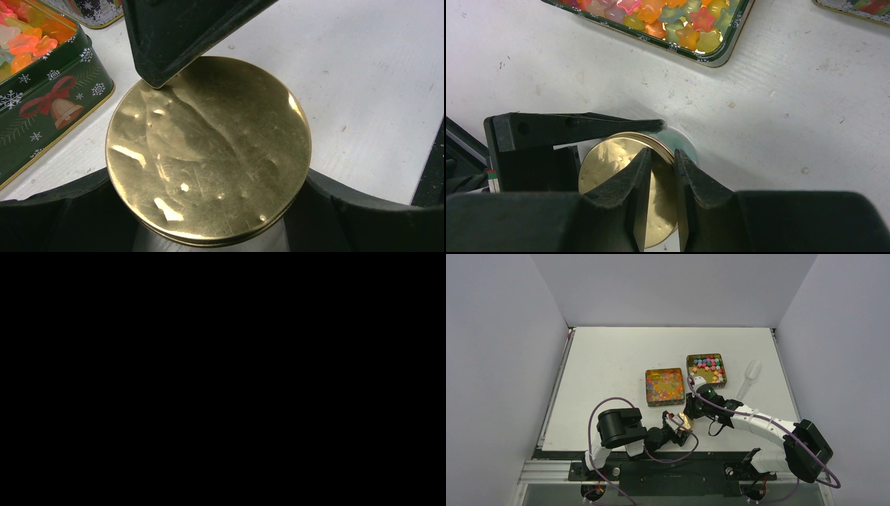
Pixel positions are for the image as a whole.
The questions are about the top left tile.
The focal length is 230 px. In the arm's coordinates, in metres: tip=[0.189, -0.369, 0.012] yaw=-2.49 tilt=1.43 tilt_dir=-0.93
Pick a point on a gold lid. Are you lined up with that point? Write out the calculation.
Gold lid: pixel (209, 152)
Going straight down, the gripper lands at: (213, 154)
Error right in the picture ≈ -0.001 m
Error up in the picture ≈ -0.027 m
Picture right, in the arm's axes = (cos(yaw), sin(yaw)) = (cos(-2.49), sin(-2.49)) = (-0.795, -0.606)
Picture up, in the arm's axes = (-sin(yaw), cos(yaw)) = (0.606, -0.795)
Move = error right × picture right + error up × picture up = -0.001 × (-0.795, -0.606) + (-0.027) × (0.606, -0.795) = (-0.016, 0.022) m
Goal = tip + move = (0.189, -0.369) + (-0.016, 0.022) = (0.173, -0.347) m
Length of the move = √((-0.016)² + 0.022²) = 0.027 m
Lined up (within 0.02 m)? 0.027 ≥ 0.02, so no
